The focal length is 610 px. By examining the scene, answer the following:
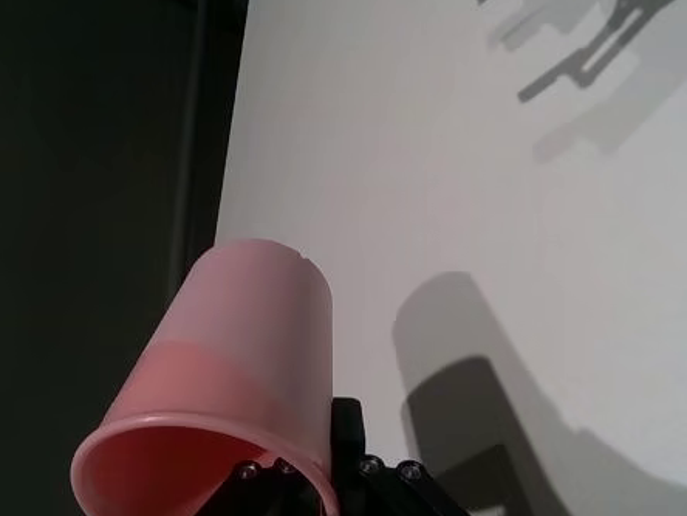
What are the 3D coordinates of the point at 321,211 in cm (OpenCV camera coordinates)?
(-1.5, -3.1, 40.1)

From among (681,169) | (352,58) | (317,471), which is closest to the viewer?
(317,471)

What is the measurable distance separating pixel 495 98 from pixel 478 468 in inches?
7.10

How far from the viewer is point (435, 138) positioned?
342mm

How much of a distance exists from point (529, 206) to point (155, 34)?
1184 mm

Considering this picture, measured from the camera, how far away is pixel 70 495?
78.0cm

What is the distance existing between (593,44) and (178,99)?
3.529ft

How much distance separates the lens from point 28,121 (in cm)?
95.9

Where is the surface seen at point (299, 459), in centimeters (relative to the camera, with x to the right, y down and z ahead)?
(-1.0, 4.4, 13.2)

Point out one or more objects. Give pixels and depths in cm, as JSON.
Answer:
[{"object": "cup", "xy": [243, 357], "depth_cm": 14.2}]

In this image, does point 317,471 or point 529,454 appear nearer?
point 317,471

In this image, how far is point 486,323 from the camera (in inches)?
10.95

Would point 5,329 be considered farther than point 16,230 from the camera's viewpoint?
No

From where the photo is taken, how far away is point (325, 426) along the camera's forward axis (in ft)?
0.487

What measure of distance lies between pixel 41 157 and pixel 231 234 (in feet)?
2.081

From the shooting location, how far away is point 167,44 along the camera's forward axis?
1.270 meters

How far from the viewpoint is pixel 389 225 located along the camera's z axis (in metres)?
0.348

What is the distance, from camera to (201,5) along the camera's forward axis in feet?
3.687
